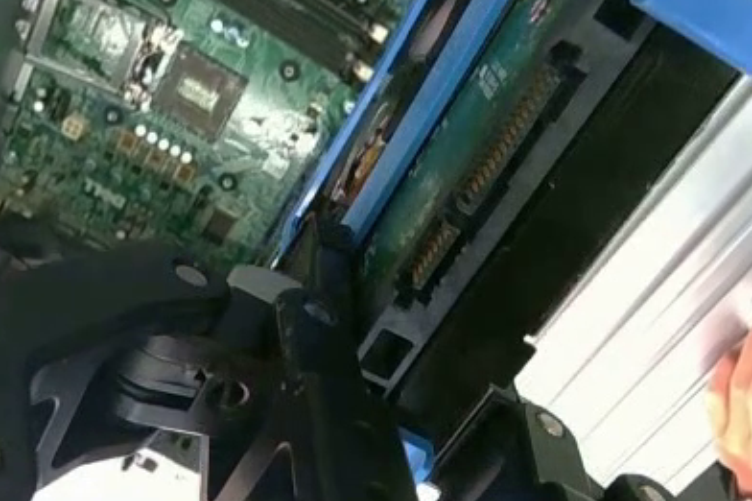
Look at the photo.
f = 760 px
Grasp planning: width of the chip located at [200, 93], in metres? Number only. 0.039
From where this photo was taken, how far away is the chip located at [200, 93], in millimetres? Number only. 425
